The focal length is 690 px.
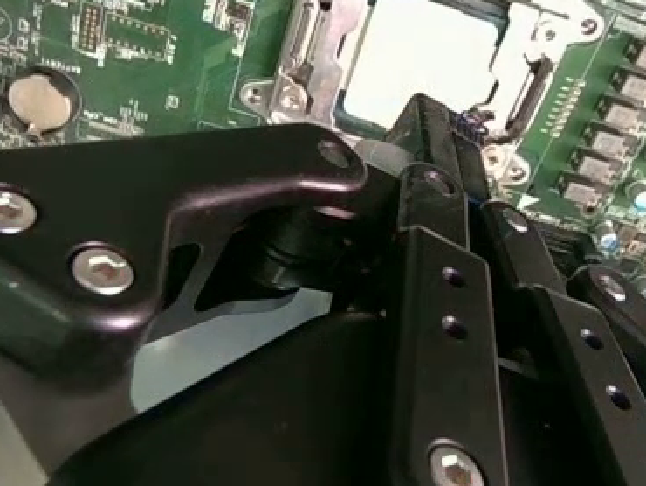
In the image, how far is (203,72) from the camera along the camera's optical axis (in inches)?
8.84

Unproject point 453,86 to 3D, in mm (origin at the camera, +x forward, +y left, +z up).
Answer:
(211, -41, 49)

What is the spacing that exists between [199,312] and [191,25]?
0.14 metres

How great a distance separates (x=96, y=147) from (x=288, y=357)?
0.118 feet

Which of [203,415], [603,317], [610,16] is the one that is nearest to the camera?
[203,415]

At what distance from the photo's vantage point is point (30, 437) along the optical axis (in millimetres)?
67

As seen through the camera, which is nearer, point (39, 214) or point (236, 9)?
point (39, 214)

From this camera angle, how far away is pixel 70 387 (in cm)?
7.3

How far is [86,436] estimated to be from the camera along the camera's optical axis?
0.228 feet

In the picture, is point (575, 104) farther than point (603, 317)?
Yes

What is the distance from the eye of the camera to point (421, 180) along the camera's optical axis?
11.8cm

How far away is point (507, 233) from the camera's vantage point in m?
0.12

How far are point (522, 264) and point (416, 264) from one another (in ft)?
0.09

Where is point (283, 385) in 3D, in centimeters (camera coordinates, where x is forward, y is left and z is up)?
(7.5, 0.4, -1.5)

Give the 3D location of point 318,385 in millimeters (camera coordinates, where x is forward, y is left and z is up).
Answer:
(77, 0, -15)

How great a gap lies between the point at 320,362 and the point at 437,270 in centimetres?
2.2

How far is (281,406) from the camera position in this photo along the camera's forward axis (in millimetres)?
73

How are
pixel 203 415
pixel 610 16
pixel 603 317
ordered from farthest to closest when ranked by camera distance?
1. pixel 610 16
2. pixel 603 317
3. pixel 203 415

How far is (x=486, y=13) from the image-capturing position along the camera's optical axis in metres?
0.20

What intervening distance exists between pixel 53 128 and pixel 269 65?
0.08 metres

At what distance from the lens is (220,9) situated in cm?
21.2

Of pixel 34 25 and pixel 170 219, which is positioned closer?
pixel 170 219

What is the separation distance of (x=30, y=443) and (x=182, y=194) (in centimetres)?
3.3
